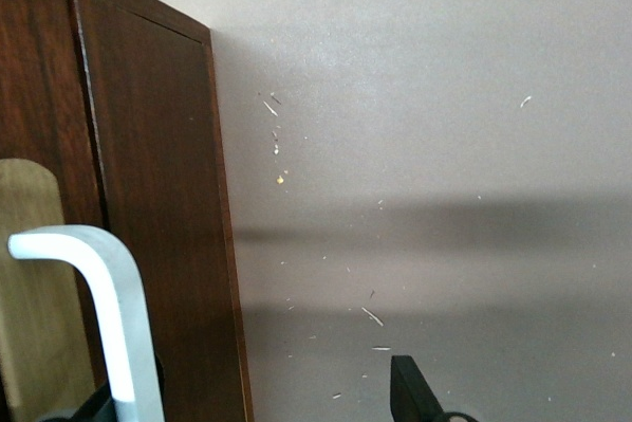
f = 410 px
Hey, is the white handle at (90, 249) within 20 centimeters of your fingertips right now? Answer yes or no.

Yes.

